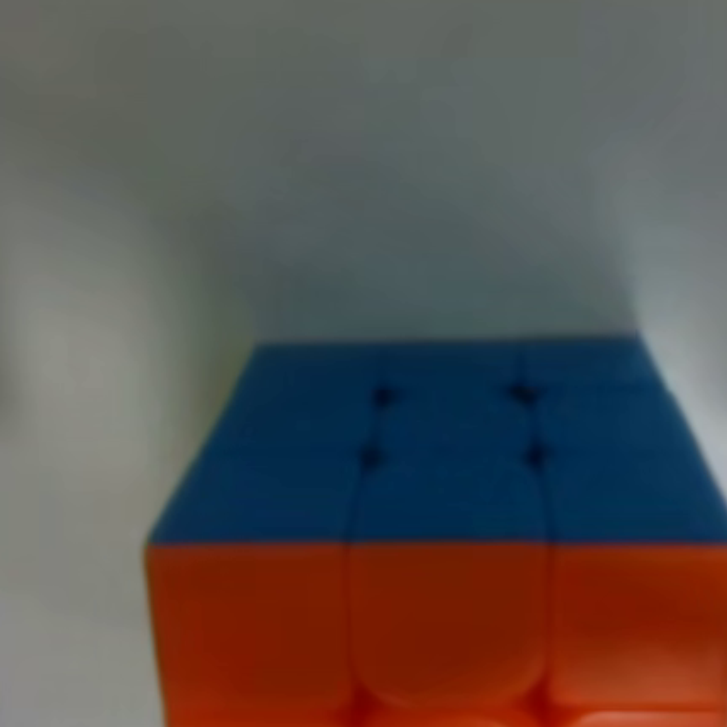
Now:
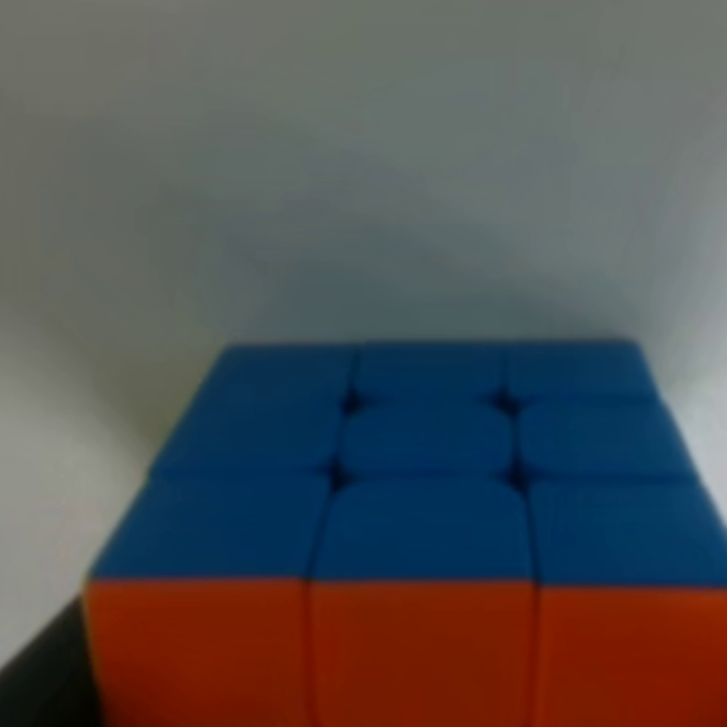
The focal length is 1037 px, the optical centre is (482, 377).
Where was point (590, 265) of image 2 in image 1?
[545, 265]
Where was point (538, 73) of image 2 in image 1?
[490, 88]
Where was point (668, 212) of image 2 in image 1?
[616, 215]
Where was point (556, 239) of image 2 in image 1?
[513, 242]
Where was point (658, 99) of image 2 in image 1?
[603, 110]
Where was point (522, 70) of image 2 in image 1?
[476, 85]
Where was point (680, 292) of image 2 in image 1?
[629, 289]
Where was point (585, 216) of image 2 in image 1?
[539, 219]
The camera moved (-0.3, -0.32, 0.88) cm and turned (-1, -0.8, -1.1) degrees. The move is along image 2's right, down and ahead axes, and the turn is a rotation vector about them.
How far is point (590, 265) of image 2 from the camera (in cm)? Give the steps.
In image 1: (545, 265)
Lens distortion: small
With the camera's turn undone = (545, 265) rotated by (1, 0.8, 1.1) degrees = (562, 248)
Disparity in x = 562 - 590 = -28 px
Pixels from centre = 562 - 482 = 80 px
Depth = (focal length × move right - pixels from centre × move ahead) / disparity = (1037 × (-0.3) - 80 × 0.88) / (-28) = (-311.1 - 70.4) / (-28) = -381.5 / (-28) = 13.6 cm
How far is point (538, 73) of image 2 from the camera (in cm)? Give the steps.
In image 1: (490, 88)
Lens distortion: small
With the camera's turn undone = (490, 88) rotated by (1, 0.8, 1.1) degrees = (510, 69)
Disparity in x = 510 - 538 = -28 px
Pixels from centre = 510 - 482 = 28 px
Depth = (focal length × move right - pixels from centre × move ahead) / disparity = (1037 × (-0.3) - 28 × 0.88) / (-28) = (-311.1 - 24.64) / (-28) = -335.74 / (-28) = 12.0 cm
